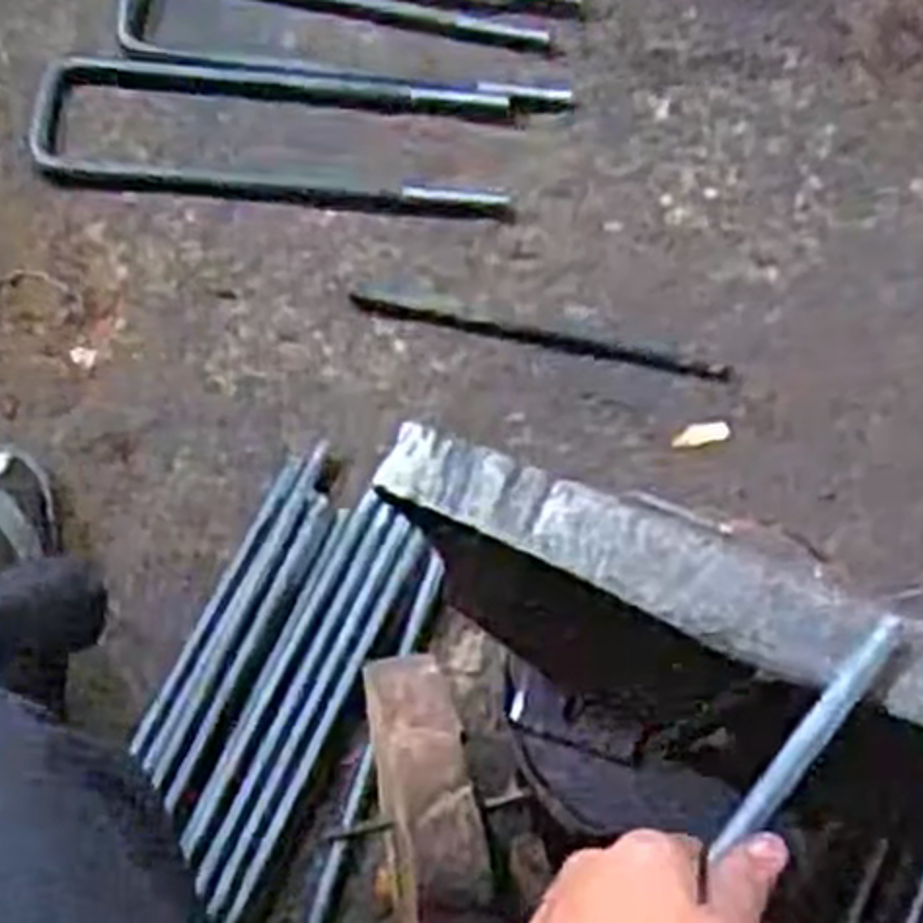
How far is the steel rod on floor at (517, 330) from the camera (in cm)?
100.2
